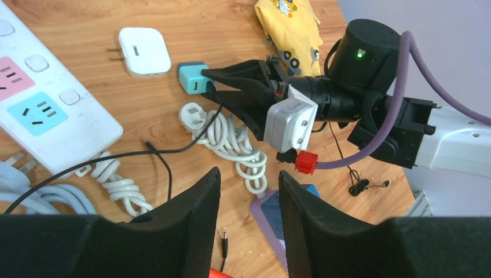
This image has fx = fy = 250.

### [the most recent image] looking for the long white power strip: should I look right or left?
left

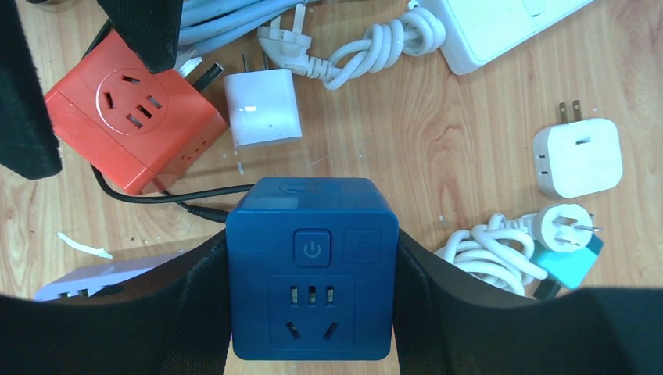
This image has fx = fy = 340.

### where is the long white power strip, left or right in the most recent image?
right

